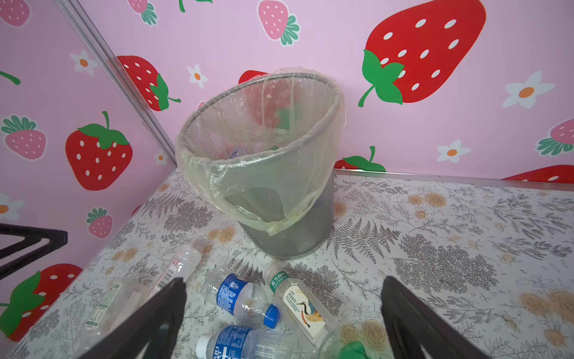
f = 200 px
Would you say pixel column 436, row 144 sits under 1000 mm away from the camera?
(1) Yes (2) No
(1) Yes
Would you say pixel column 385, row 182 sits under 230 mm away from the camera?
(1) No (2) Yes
(1) No
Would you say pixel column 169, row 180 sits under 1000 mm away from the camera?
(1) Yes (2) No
(1) Yes
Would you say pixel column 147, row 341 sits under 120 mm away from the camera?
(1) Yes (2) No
(1) Yes
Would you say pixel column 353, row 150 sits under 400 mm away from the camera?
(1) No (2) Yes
(1) No
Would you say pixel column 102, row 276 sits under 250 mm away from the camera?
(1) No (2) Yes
(1) No
